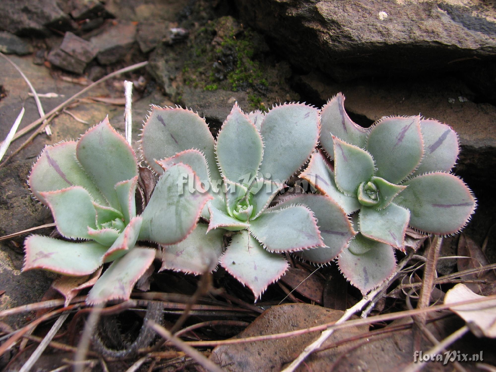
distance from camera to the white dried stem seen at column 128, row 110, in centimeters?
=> It's roughly 19.4 cm from the lens.
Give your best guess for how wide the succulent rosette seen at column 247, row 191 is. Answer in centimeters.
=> 7.9 cm
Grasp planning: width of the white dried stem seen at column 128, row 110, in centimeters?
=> Probably around 0.3 cm.
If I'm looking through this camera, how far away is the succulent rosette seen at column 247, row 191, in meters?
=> The succulent rosette seen at column 247, row 191 sits about 0.170 m away.
